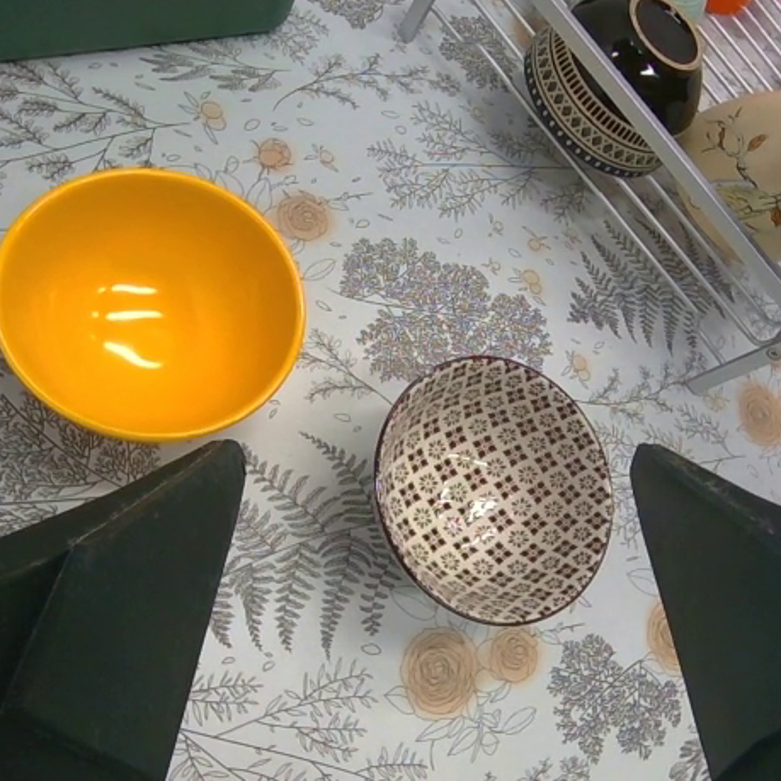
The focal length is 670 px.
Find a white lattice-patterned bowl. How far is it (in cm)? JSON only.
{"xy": [495, 487], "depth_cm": 34.0}
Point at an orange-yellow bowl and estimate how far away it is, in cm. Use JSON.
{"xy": [147, 302], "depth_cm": 28.9}
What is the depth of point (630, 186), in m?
0.475
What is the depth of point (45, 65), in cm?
31.8
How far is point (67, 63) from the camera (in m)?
0.323
